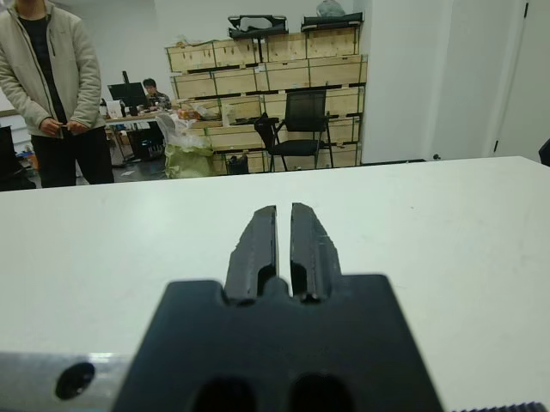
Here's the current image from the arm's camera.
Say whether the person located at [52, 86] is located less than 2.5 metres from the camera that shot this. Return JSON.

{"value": true}

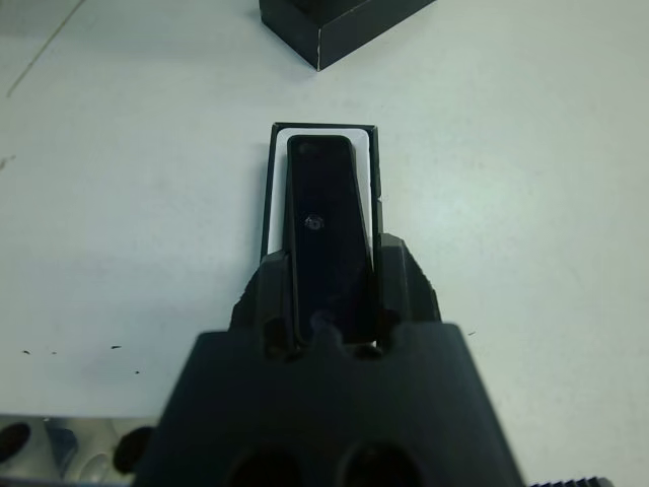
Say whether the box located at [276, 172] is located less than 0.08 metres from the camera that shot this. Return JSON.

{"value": false}

